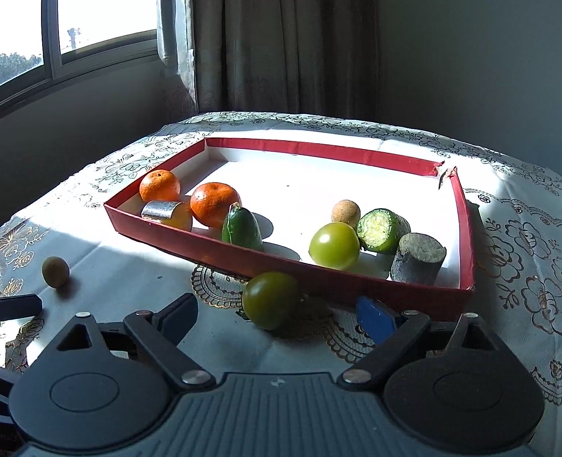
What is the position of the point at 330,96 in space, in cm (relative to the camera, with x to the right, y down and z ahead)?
(20.1, -53.0, 100.4)

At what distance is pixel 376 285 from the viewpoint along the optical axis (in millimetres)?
146

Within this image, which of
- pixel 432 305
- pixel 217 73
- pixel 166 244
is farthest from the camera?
pixel 217 73

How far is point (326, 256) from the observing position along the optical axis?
0.18 metres

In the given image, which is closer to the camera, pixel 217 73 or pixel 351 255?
pixel 351 255

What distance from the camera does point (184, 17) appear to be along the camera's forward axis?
1.794ft

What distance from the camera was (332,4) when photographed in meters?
0.80

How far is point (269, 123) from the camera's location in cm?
51.2

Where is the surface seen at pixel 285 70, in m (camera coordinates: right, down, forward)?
(0.018, -0.509, 0.783)

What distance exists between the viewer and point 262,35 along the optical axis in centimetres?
66.8

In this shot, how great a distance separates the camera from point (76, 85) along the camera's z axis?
0.57 metres

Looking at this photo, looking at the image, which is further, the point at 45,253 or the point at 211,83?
the point at 211,83

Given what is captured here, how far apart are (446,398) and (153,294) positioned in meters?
0.19

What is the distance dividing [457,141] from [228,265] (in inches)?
19.88

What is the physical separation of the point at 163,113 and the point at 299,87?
0.46 m

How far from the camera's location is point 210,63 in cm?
63.4

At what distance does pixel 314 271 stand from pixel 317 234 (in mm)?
38
